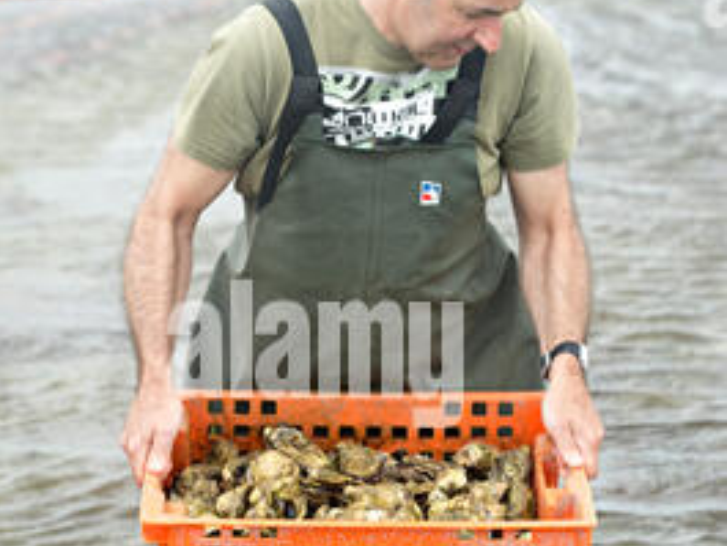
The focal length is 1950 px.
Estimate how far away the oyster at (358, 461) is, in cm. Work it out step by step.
Endpoints: (336, 456), (386, 456)
Physical size ≈ 10.2 cm
Size in pixels = 386 - 336 = 50 px
Distance from the camera = focal length · physical size / size in pixels = 1950 · 10.2 / 50 = 397.8 cm
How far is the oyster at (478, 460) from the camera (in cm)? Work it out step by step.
Endpoints: (453, 458), (496, 458)
Physical size ≈ 9.0 cm
Size in pixels = 496 - 453 = 43 px
Distance from the camera = focal length · physical size / size in pixels = 1950 · 9.0 / 43 = 408.1 cm
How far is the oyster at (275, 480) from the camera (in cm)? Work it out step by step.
Endpoints: (274, 449), (274, 519)
Physical size ≈ 13.7 cm
Size in pixels = 519 - 449 = 70 px
Distance from the camera = focal length · physical size / size in pixels = 1950 · 13.7 / 70 = 381.6 cm
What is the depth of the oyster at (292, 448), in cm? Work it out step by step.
Endpoints: (265, 427), (329, 466)
Physical size ≈ 15.2 cm
Size in pixels = √((329 - 265)² + (466 - 427)²) = 75 px
Distance from the camera = focal length · physical size / size in pixels = 1950 · 15.2 / 75 = 395.2 cm
